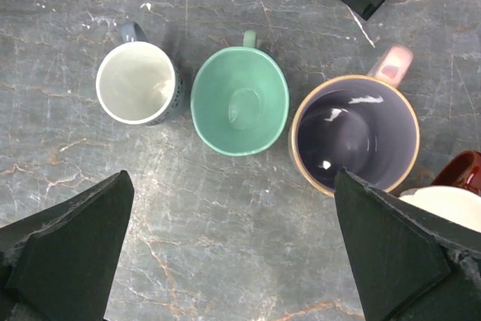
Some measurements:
Suppose the image is mirrored top-to-bottom; is the teal cup seen at column 240, row 101 then positioned higher in it than the red handle?
no

Which side of the teal cup seen at column 240, row 101 would I tap, right or left as seen in the image, to move it farther from the red handle?
right

Wedging a spacer between the beige-pink cup seen at column 354, row 134 and the red handle, should it be placed just right or left of the red handle in the image?
left

If the image's left-right axis were kept as is, which side of the beige-pink cup seen at column 354, row 134 would the teal cup seen at column 240, row 101 be on: right or left?
left

